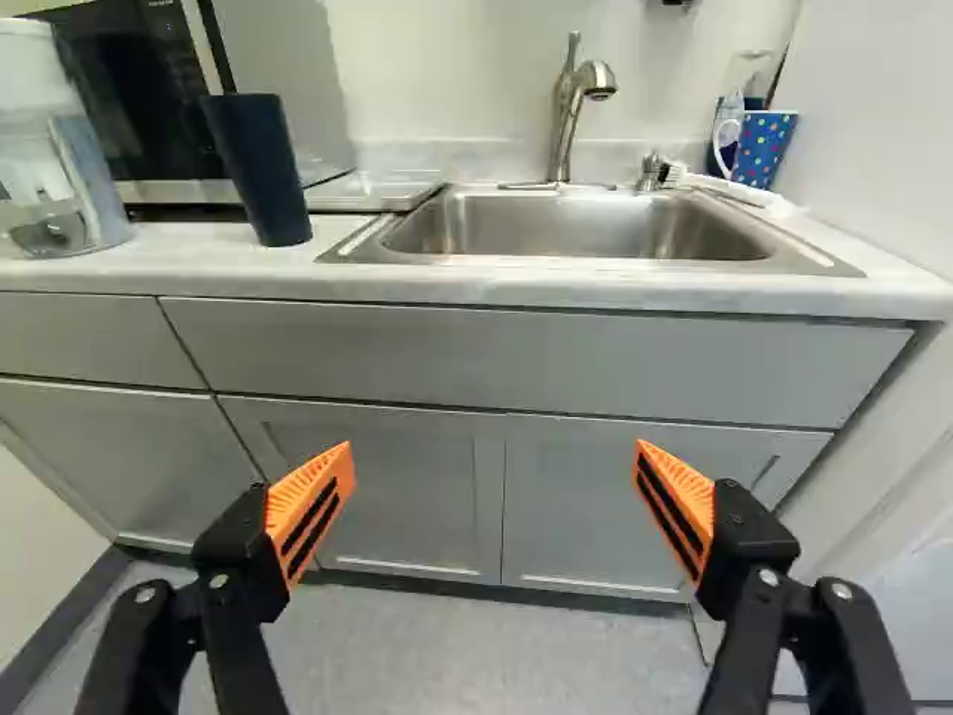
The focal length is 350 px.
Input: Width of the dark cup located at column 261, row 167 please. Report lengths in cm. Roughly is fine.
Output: 8
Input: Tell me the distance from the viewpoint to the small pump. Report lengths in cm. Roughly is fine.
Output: 70
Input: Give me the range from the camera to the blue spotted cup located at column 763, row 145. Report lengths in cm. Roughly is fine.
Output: 60
